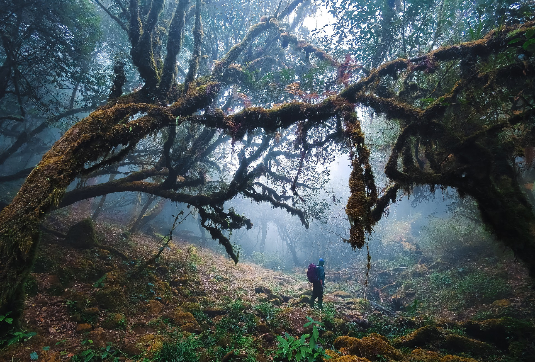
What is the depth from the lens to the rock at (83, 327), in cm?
418.8
